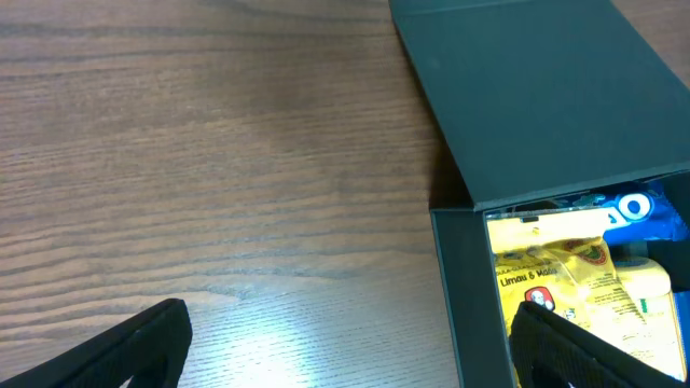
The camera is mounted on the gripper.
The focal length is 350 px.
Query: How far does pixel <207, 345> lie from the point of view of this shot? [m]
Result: Estimated at 0.268 meters.
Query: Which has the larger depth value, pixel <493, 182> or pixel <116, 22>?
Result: Pixel <116, 22> is the more distant one.
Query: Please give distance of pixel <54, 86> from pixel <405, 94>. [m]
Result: It's about 0.270 meters.
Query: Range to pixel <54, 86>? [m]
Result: I'd estimate 0.259 meters.
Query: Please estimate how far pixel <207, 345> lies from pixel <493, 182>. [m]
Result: I'd say 0.239 meters.
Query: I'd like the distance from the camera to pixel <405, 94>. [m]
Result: Depth: 0.293 meters.
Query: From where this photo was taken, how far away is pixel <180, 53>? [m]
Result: Its depth is about 0.271 meters.
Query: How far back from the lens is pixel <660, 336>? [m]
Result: 0.244 meters or so.
